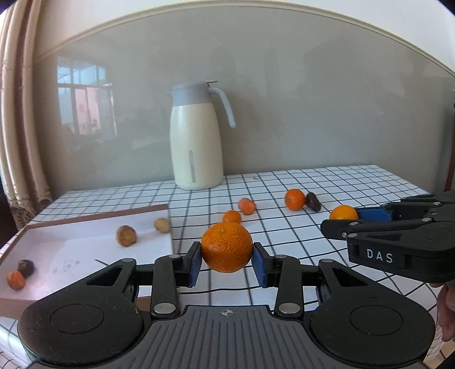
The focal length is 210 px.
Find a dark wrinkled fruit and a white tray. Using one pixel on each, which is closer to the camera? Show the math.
Dark wrinkled fruit: pixel (313, 203), depth ≈ 39.8 cm
White tray: pixel (67, 250), depth ≈ 30.7 cm
Compare the depths: 30.7 < 39.8
Answer: white tray
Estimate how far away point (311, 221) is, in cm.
37.7
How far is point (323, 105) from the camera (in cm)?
60.3
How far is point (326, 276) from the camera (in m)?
0.080
